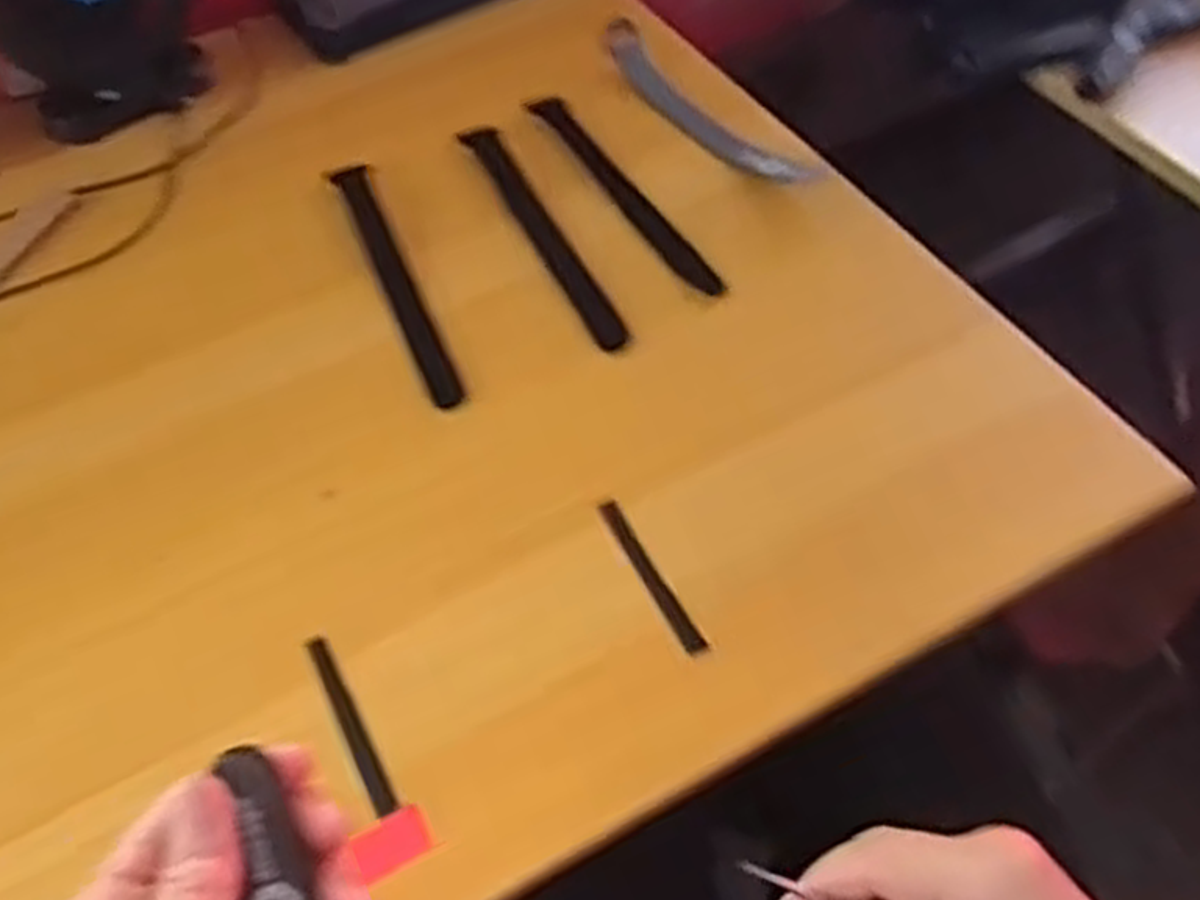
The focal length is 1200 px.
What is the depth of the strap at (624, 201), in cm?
67.8
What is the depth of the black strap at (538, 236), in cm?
66.0
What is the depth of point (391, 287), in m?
0.637
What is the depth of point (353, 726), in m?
0.482
